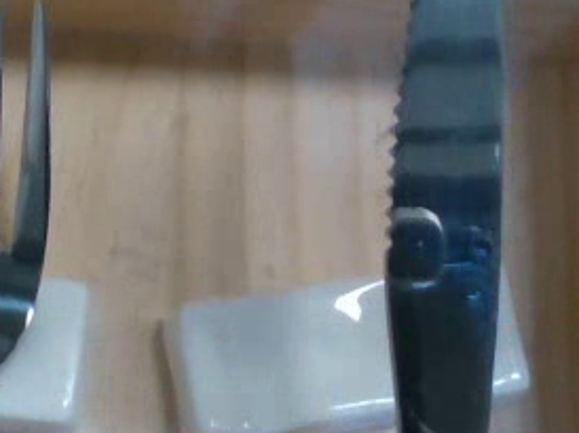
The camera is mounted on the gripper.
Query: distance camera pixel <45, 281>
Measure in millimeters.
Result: 265 mm
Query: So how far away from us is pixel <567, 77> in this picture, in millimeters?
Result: 314 mm
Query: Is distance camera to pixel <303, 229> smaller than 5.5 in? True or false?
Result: false
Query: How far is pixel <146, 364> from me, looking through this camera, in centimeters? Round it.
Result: 28 cm
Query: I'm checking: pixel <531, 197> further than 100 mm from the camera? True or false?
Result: true
